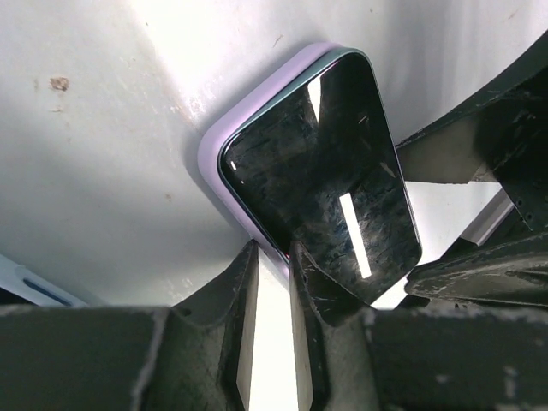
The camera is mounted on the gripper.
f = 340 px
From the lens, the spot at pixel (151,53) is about 3.9 inches away.
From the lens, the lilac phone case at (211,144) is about 4.5 inches away.
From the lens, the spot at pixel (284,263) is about 5.9 inches away.
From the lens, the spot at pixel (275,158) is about 4.9 inches away.
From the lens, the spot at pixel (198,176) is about 4.9 inches away.
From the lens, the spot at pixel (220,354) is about 2.0 inches away.
